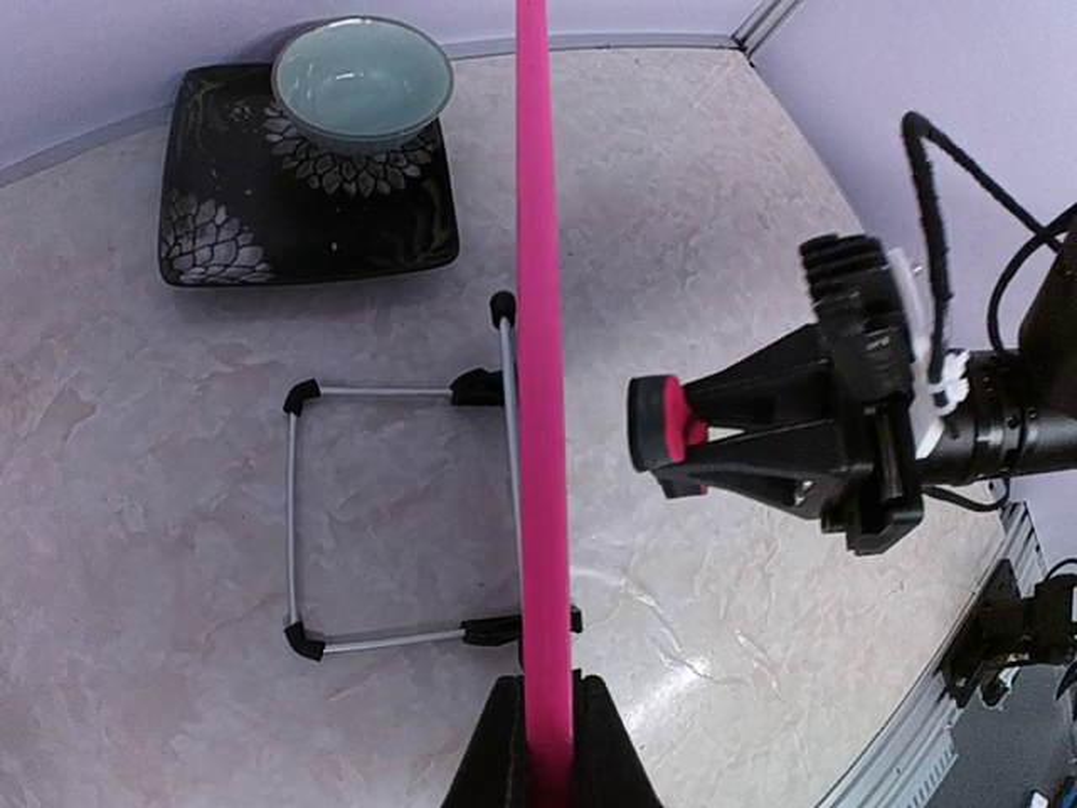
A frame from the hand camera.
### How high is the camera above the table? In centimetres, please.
It's 34.5 cm up.

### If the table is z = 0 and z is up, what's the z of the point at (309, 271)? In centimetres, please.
It's 1.5 cm up.

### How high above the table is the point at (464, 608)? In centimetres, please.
It's 0.0 cm up.

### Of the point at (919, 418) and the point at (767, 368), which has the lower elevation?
The point at (767, 368) is lower.

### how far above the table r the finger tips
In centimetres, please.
I'd estimate 24.7 cm.

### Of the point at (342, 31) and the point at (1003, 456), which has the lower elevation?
It's the point at (342, 31).

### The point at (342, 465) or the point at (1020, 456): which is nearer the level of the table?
The point at (342, 465) is lower.

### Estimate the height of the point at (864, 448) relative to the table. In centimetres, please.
It's 21.2 cm up.

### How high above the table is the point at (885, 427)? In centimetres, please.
It's 21.8 cm up.

